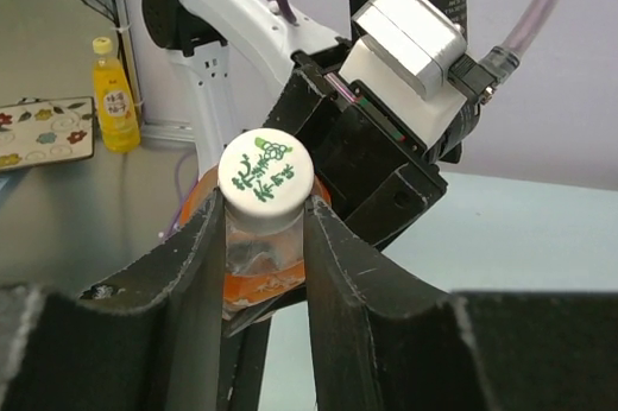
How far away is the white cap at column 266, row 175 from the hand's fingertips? roughly 10 millimeters
